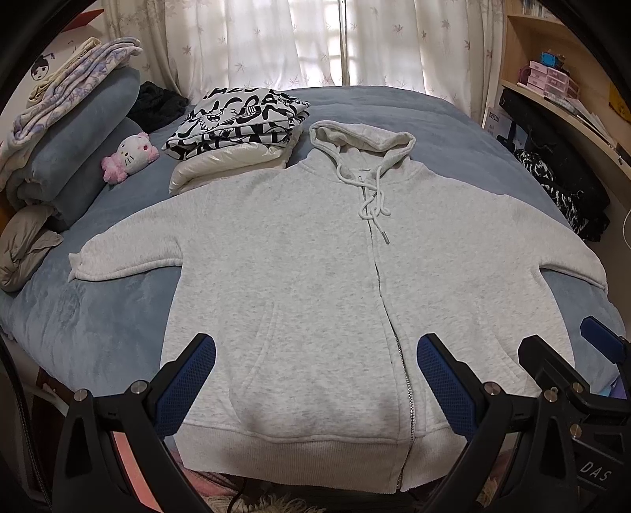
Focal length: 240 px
Compute the depth of the spot at [306, 72] in camera coordinates. Use cm. A rough figure will do.
105 centimetres
Compute the depth of the spot at [345, 345] in camera coordinates. Use cm. A rough figure will do.
23 centimetres
Compute the depth of the spot at [470, 241] in camera coordinates. Use cm. A rough figure will do.
34 centimetres
Compute the depth of the spot at [152, 251] in camera coordinates. Use cm. A rough figure will do.
36 centimetres
Compute the depth of the spot at [380, 444] in camera coordinates. Use cm. A rough figure will do.
16 centimetres
Compute the depth of the spot at [284, 154] in camera coordinates. Use cm. A rough figure will do.
49 centimetres
Roughly how far is the spot at [284, 154] from the spot at [345, 345] in the actual scene? Use cm. A rough figure will do.
43 centimetres
